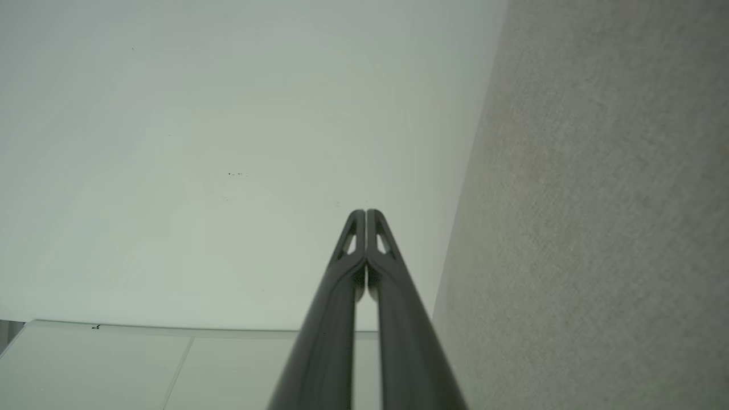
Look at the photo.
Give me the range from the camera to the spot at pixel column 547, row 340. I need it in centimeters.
21cm.
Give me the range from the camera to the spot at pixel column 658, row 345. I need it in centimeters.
13cm.
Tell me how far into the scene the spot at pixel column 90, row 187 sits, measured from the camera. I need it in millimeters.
724mm.
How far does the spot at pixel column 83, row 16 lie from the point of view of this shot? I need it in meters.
0.50m.
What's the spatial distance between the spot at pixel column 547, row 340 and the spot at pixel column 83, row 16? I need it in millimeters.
876mm.
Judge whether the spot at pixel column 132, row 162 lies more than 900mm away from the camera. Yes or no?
No.
